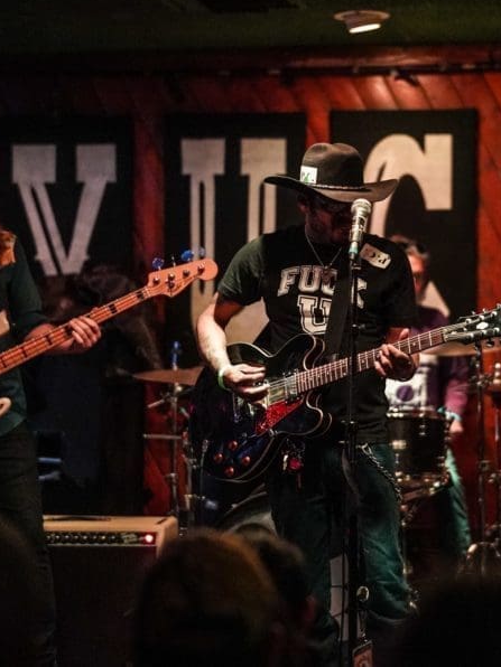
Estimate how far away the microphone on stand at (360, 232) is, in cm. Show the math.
Opposite edges: (363, 198), (355, 260)
Real span ≈ 21.0 cm
Span in the image = sqrt((363 - 355)^2 + (260 - 198)^2) = 63 px
Focal length ≈ 1240 px
Depth = focal length * real span / span in the image = 1240 * 21.0 / 63 = 413.3 cm
